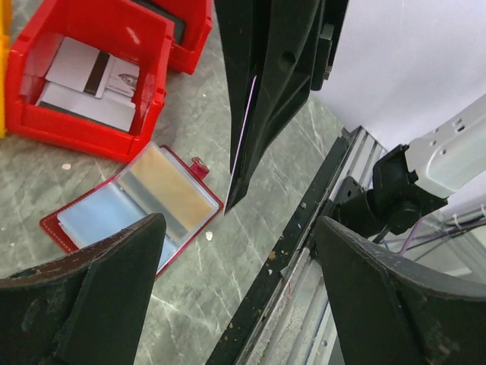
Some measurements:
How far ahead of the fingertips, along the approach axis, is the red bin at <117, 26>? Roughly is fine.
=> Approx. 11 inches.
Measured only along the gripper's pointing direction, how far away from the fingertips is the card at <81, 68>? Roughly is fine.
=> 9 inches or so.
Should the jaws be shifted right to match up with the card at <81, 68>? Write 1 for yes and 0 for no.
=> 0
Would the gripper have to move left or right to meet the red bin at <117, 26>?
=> For the red bin at <117, 26>, it's left.
